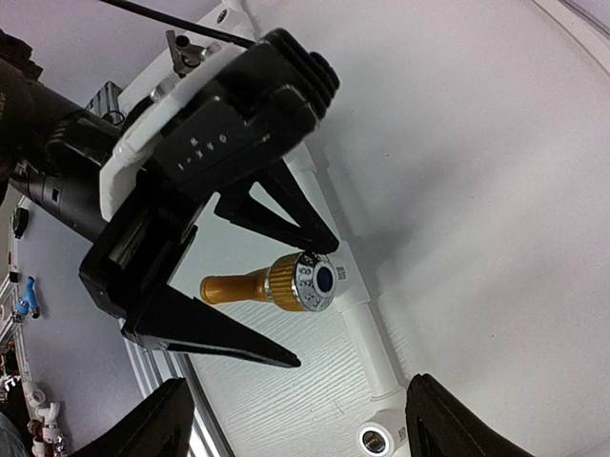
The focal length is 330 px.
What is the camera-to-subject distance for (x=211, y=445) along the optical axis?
32.6 centimetres

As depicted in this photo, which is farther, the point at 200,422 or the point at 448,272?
the point at 200,422

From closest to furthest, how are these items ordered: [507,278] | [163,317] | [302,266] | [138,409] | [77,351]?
[138,409]
[163,317]
[302,266]
[507,278]
[77,351]

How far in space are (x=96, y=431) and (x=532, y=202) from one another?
27.48 inches

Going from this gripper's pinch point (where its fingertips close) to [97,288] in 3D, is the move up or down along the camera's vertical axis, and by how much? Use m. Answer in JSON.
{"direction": "up", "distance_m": 0.029}

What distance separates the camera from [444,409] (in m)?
0.07

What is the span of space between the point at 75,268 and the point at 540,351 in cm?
71.0

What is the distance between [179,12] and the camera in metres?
0.57

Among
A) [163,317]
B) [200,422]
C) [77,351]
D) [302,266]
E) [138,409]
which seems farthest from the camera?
[77,351]

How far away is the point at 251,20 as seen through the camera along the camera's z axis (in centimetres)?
50.7

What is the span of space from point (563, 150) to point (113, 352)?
64.5 centimetres

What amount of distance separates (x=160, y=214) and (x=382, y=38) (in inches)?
15.64

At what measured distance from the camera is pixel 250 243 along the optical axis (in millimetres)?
382

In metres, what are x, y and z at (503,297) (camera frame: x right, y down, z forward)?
(0.189, 0.063, 0.258)

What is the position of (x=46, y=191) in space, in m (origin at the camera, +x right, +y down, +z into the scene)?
(-0.125, -0.019, 0.129)

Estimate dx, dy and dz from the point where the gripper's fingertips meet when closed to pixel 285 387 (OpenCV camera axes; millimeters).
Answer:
(-16, 116, 226)

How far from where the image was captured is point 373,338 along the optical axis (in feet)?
0.94

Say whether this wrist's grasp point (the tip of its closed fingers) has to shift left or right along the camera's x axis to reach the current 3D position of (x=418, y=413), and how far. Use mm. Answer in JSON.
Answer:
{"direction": "right", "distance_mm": 36}

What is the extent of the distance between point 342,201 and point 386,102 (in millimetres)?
132

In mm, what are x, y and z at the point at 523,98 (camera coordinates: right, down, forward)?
(253, -147, 288)

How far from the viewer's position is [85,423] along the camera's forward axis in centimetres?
42.8

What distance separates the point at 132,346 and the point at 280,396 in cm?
23.3

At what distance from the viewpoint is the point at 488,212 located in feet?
0.93

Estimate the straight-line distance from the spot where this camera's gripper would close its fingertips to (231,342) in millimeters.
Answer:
43

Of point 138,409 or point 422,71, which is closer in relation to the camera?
point 138,409

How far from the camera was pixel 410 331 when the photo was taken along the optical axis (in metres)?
0.29

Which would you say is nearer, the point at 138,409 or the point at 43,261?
the point at 138,409
